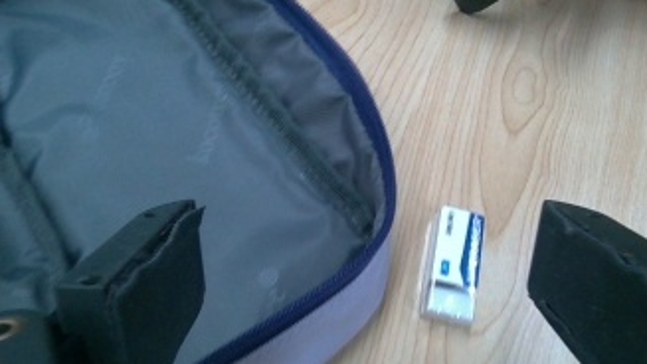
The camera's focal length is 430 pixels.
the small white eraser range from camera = 16.2 cm
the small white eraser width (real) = 1.9 cm
